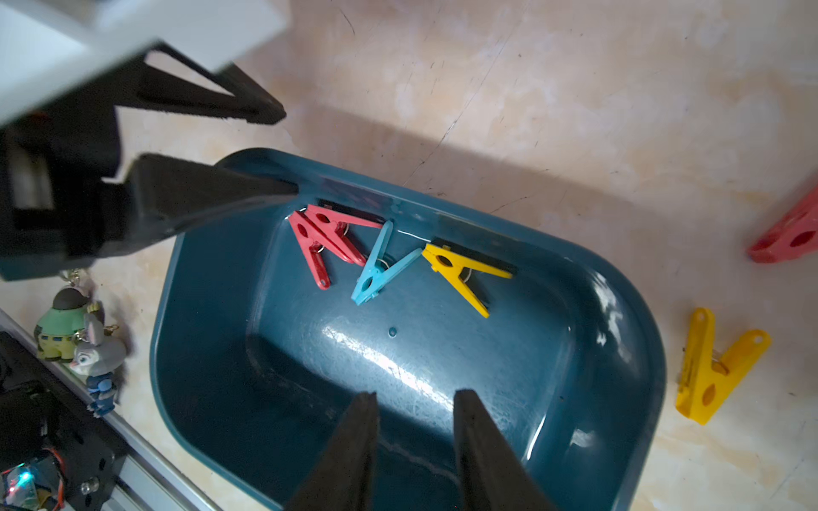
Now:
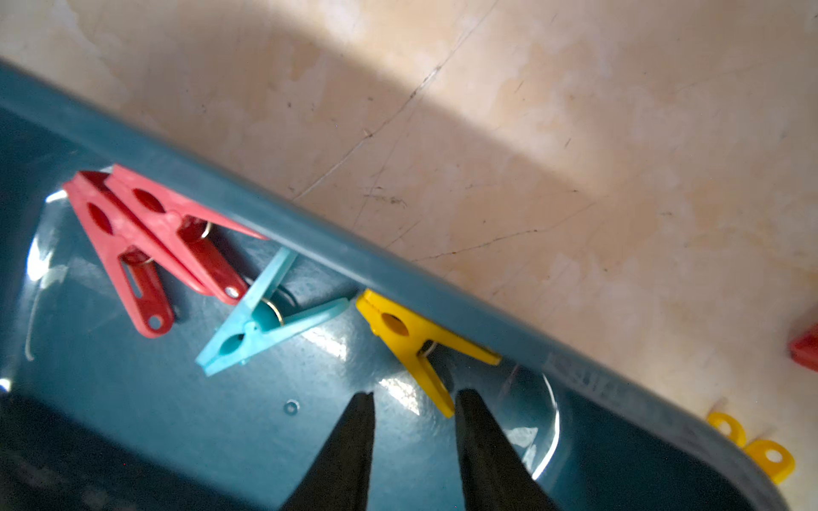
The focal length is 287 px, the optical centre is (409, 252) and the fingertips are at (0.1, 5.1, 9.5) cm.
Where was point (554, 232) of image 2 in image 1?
[537, 196]
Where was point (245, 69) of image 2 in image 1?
[361, 143]
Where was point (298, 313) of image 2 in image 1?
[396, 263]
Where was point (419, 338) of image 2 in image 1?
[459, 266]
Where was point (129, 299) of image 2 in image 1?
[314, 270]
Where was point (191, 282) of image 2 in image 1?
[342, 256]
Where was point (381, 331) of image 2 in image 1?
[438, 267]
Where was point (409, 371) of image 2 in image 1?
[458, 290]
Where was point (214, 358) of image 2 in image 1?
[359, 294]
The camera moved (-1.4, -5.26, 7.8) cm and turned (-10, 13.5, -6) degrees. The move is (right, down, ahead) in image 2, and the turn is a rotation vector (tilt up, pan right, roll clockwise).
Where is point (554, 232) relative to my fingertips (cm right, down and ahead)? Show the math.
In image 1: (537, 196)
Lens distortion: small
Corrected for the turn = (537, 196) rotated by (10, -13.5, 6) degrees = (474, 158)
Disparity in x = 474 - 554 = -80 px
Pixels from centre = 474 - 409 = 65 px
Depth = (focal length · move right - pixels from centre · move ahead) / disparity = (287 · (-1.4) - 65 · 7.8) / (-80) = (-401.8 - 507) / (-80) = -908.8 / (-80) = 11.4 cm
Right of the camera = (x - centre x) · depth / focal length = (554 - 409) · 11.4 / 287 = 5.8 cm
Down from the camera = (y - centre y) · depth / focal length = (232 - 252) · 11.4 / 287 = -0.8 cm
Offset = (right, down, depth) - fingertips = (5.8, -0.8, 11.4) - (0.1, 5.1, 9.5) = (5.7, -5.9, 1.9) cm
Between the fingers? no
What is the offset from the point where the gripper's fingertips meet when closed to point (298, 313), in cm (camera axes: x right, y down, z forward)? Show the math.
In image 1: (396, 263)
Lens distortion: small
Corrected for the turn = (396, 263) rotated by (10, -13.5, 6) degrees = (327, 207)
Disparity in y = 207 - 313 = -106 px
Pixels from centre = 207 - 252 = -45 px
Depth = (focal length · move down - pixels from centre · move ahead) / disparity = (287 · (-5.26) - (-45) · 7.8) / (-106) = (-1509.62 - (-351)) / (-106) = -1158.62 / (-106) = 10.9 cm
Right of the camera = (x - centre x) · depth / focal length = (298 - 409) · 10.9 / 287 = -4.2 cm
Down from the camera = (y - centre y) · depth / focal length = (313 - 252) · 10.9 / 287 = 2.3 cm
Offset = (right, down, depth) - fingertips = (-4.2, 2.3, 10.9) - (0.1, 5.1, 9.5) = (-4.3, -2.8, 1.4) cm
Between the fingers? no
